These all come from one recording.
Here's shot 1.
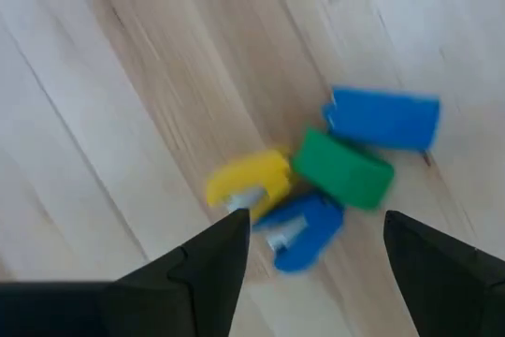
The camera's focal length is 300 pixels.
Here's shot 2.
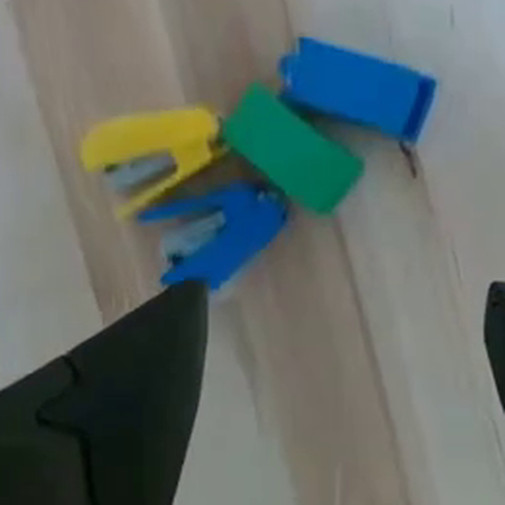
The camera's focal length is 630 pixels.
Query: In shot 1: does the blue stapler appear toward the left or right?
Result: Right
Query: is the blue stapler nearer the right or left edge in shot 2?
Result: Right
